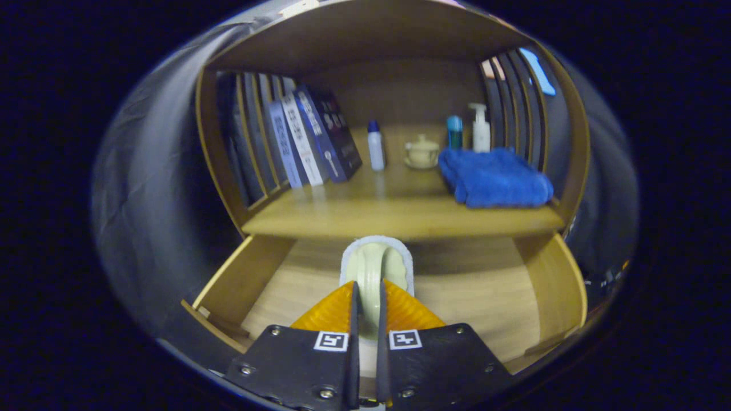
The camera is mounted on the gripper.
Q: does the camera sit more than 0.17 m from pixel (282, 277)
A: Yes.
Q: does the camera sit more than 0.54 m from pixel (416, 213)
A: No.
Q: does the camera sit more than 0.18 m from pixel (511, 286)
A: Yes.
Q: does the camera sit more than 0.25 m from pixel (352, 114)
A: Yes.
